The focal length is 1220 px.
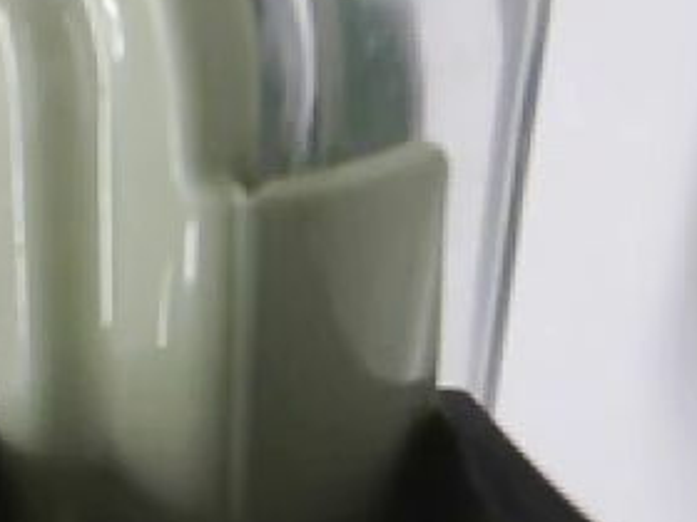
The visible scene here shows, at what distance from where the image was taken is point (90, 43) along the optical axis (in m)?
0.085

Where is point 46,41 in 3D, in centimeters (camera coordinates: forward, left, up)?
(8.6, 2.2, 1.6)

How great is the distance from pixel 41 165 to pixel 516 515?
4.5 centimetres

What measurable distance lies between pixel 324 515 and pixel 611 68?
0.191 meters

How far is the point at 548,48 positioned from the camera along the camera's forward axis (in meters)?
0.281

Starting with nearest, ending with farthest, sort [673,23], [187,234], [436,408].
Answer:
[187,234]
[436,408]
[673,23]

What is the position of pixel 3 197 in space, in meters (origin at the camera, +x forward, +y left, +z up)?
(0.093, 0.027, 0.005)

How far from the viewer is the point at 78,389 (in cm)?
9.5

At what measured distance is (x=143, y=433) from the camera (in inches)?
3.63

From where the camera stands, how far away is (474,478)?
10.1 centimetres

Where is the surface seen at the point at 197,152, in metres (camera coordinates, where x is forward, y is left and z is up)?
(0.082, 0.010, 0.007)

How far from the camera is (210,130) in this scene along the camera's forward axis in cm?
8.2

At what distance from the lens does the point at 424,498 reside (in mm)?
105

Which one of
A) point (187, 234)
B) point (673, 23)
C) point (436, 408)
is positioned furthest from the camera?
point (673, 23)

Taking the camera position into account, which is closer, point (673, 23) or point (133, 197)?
point (133, 197)

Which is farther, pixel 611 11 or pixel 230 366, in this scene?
pixel 611 11

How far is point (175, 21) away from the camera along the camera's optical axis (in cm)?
8.1

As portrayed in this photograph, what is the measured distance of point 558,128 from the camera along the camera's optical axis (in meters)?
0.280

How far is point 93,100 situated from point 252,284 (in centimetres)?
1.8

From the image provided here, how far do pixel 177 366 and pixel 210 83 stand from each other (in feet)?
0.069

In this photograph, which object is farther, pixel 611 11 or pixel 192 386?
pixel 611 11
